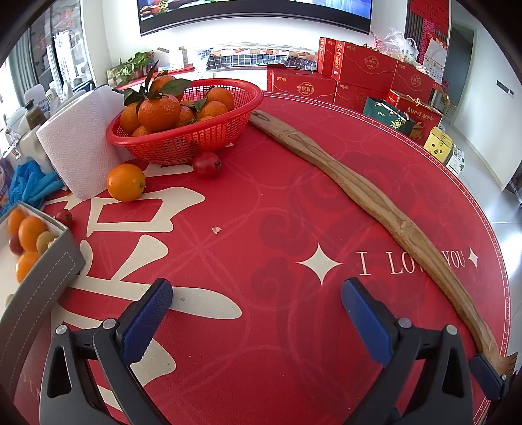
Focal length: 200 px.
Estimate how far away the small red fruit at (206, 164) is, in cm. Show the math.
Real size ≈ 2.2 cm
Endpoints: (201, 175), (212, 151)
Size in pixels = √((212 - 201)² + (175 - 151)²) = 26 px
Depth = focal length × real size / size in pixels = 200 × 2.2 / 26 = 16.9 cm
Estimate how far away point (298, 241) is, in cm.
13.3
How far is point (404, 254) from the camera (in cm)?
12.4
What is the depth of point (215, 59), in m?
0.995
